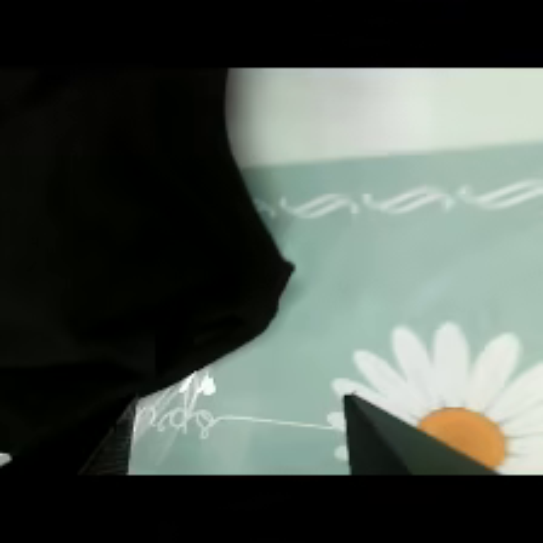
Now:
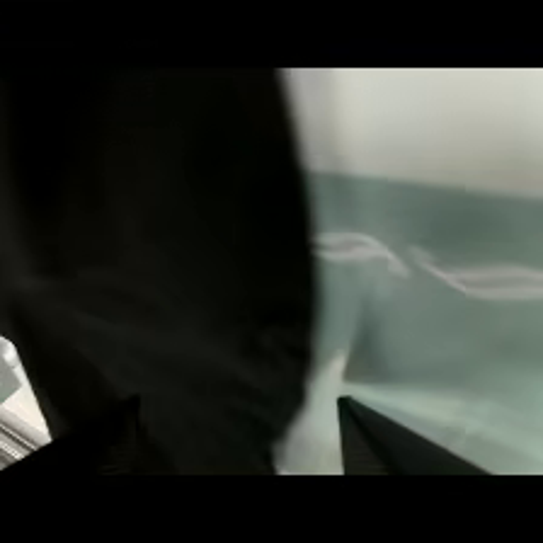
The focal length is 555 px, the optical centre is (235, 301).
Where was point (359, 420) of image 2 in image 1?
on the gripper
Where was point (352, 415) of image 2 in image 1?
on the gripper
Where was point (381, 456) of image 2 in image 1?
on the gripper
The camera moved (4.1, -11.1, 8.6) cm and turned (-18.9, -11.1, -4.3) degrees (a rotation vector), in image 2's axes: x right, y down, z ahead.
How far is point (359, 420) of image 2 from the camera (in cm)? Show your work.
Match in image 1: it moves with the camera, so can't triangulate
Depth ~ 17.1 cm
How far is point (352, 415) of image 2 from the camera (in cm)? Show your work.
Match in image 1: it moves with the camera, so can't triangulate
Depth ~ 17.7 cm
